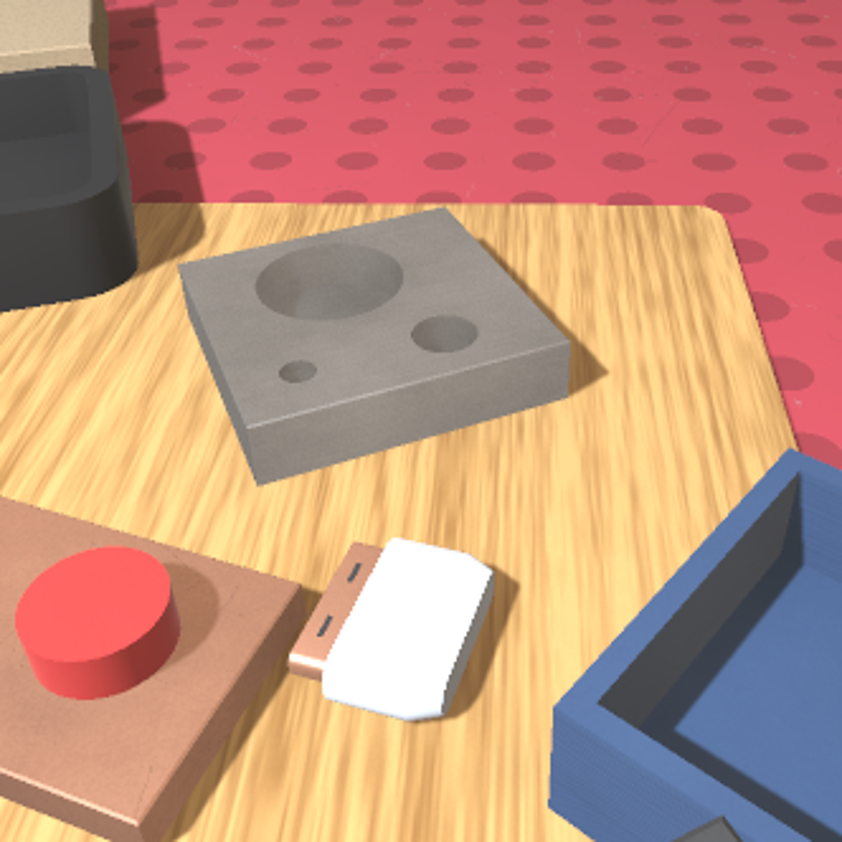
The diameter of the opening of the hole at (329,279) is 41 mm.
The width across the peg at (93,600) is 28 mm.
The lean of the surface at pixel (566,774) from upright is 0°.
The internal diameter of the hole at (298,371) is 9 mm.
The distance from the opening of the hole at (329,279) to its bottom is 14 mm.
